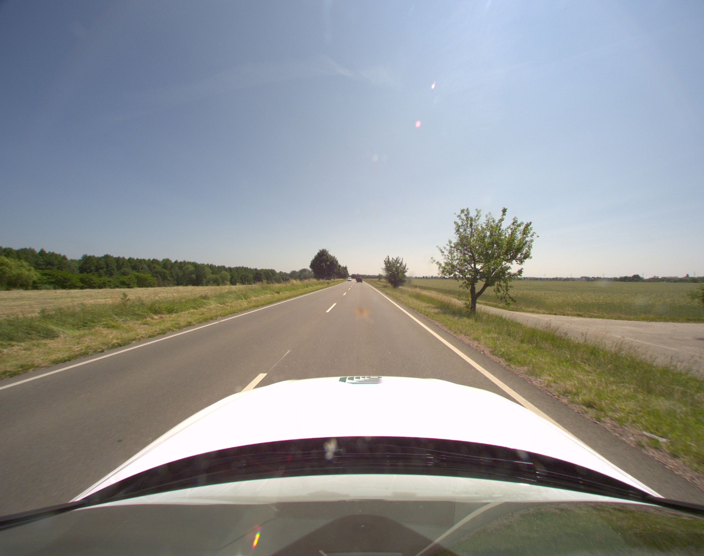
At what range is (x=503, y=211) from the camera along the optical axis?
1255cm

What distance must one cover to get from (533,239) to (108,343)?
50.2ft

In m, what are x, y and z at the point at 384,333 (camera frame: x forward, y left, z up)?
(7.37, -0.76, -1.57)

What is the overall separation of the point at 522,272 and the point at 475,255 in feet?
8.00

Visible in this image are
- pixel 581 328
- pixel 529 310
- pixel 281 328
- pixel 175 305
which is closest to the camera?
pixel 281 328

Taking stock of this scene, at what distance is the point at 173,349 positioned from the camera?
5819 millimetres

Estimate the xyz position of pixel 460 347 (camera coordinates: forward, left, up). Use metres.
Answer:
(5.65, -2.23, -1.51)

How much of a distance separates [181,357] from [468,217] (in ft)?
44.3

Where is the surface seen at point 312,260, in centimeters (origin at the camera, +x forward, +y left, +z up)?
(6659, 1129, 398)

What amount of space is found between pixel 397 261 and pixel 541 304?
1060 inches

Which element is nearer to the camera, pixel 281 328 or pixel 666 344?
pixel 281 328

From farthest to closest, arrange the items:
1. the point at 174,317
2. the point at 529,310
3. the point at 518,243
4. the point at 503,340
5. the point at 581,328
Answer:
the point at 529,310 > the point at 581,328 > the point at 518,243 > the point at 174,317 > the point at 503,340

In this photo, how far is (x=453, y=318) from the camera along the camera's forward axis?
401 inches

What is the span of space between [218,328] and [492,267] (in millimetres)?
10824

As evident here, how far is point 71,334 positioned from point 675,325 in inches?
1006

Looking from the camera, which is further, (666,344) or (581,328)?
(581,328)

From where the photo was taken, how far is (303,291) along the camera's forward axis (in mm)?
31005

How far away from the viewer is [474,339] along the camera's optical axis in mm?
6603

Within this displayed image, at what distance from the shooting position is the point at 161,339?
6841 millimetres

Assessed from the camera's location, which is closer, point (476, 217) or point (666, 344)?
point (666, 344)

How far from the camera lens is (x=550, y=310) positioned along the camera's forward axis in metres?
18.7

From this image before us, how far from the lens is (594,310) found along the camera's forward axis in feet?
58.6

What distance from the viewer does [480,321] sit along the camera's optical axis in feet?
32.0
